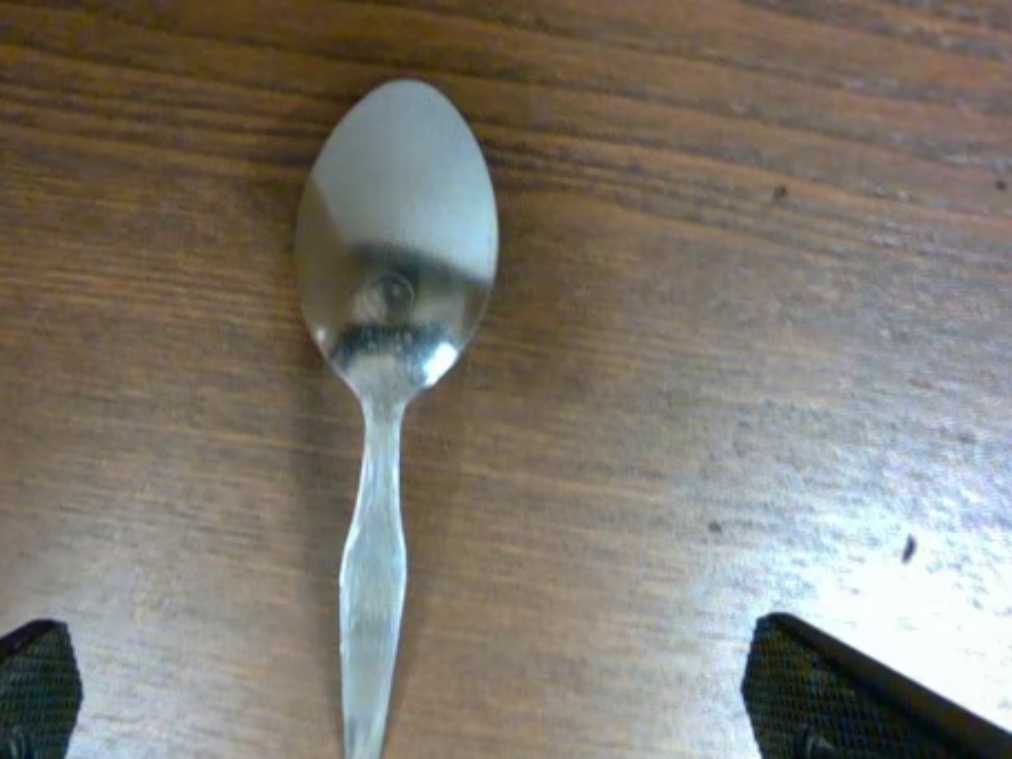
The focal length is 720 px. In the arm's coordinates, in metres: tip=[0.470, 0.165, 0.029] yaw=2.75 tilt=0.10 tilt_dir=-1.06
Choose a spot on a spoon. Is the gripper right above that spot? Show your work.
Spoon: at (398, 220)
Going straight down, the gripper lands at: (428, 514)
Error right in the image ≈ -0.004 m
Error up in the image ≈ 0.052 m
Image right, in the arm's axes = (cos(yaw), sin(yaw)) = (cos(2.75), sin(2.75)) = (-0.924, 0.382)
Image up, in the arm's axes = (-sin(yaw), cos(yaw)) = (-0.382, -0.924)
Move = error right × image right + error up × image up = -0.004 × (-0.924, 0.382) + 0.052 × (-0.382, -0.924) = (-0.016, -0.050) m
Target = tip + move = (0.470, 0.165) + (-0.016, -0.050) = (0.454, 0.115) m
Distance to move = √((-0.016)² + (-0.050)²) = 0.052 m
Lined up (within 0.02 m)? 0.052 ≥ 0.02, so no
